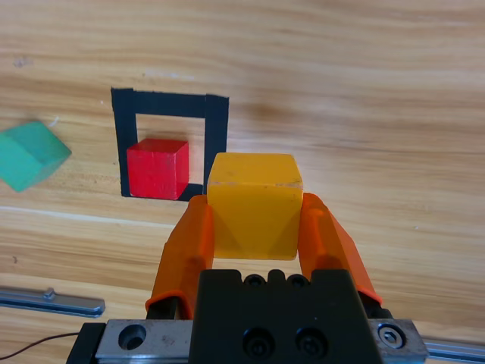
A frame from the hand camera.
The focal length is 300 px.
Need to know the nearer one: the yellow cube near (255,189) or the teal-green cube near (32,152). The yellow cube
